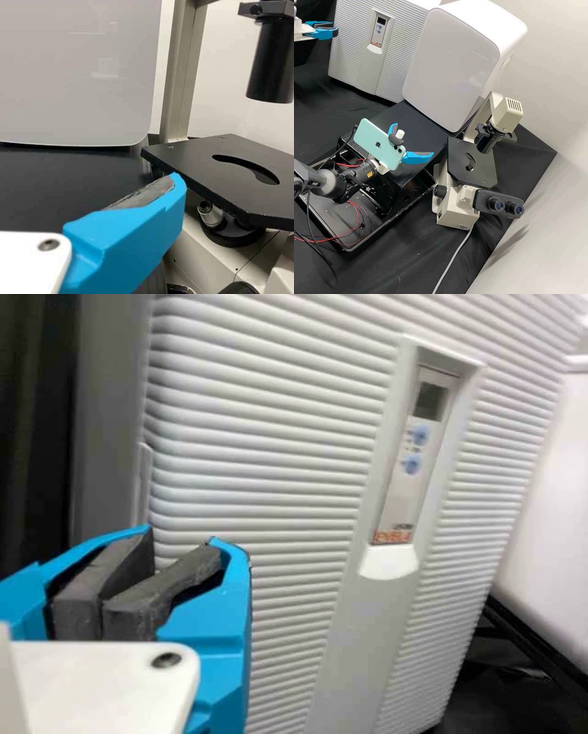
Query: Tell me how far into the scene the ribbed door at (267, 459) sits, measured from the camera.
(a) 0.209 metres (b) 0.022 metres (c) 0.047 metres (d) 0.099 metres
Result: (a) 0.209 metres
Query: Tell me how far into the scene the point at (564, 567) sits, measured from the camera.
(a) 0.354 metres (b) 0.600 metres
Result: (a) 0.354 metres
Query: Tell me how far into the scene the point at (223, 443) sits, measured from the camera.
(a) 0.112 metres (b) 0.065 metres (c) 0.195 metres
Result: (c) 0.195 metres
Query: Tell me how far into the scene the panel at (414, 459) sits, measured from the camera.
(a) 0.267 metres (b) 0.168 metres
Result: (a) 0.267 metres
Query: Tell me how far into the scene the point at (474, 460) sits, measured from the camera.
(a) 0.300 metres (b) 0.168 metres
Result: (a) 0.300 metres
